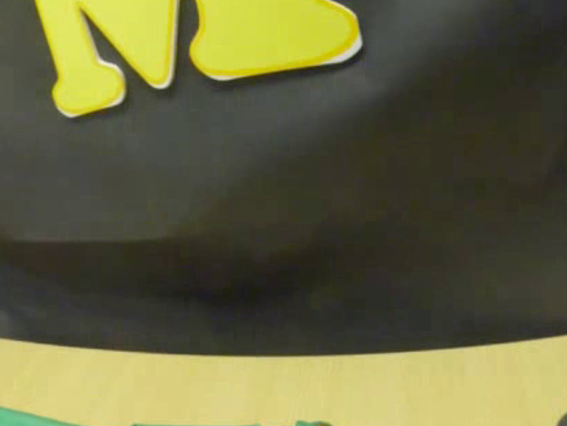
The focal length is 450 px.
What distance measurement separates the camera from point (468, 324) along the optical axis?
436 millimetres

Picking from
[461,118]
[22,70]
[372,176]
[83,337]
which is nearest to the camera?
[461,118]

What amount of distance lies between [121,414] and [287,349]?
22.5cm

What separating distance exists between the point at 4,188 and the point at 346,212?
45.4 centimetres

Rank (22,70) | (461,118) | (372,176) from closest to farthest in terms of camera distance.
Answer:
(461,118)
(372,176)
(22,70)

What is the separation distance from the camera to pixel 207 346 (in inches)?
22.09

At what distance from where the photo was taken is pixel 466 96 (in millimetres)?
314

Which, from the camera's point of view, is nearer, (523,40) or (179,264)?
(523,40)

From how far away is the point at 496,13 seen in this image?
266 mm

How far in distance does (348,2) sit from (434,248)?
10.26 inches

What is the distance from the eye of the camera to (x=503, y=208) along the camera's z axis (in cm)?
36.0

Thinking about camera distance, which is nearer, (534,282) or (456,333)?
(534,282)

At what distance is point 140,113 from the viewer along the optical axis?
0.408 metres

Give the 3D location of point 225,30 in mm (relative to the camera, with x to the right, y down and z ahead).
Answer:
(-49, -174, 339)

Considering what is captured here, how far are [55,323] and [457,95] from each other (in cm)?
68.1

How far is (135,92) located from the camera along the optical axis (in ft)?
1.303

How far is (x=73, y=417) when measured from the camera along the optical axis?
436 mm

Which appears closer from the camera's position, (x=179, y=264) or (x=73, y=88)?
(x=73, y=88)

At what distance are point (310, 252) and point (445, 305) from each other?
157 millimetres

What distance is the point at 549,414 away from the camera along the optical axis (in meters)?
0.320

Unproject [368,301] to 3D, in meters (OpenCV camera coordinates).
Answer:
(0.090, 0.106, 0.453)

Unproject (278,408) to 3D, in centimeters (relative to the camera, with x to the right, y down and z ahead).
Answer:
(-0.7, 22.9, 41.6)

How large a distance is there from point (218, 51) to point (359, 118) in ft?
0.445
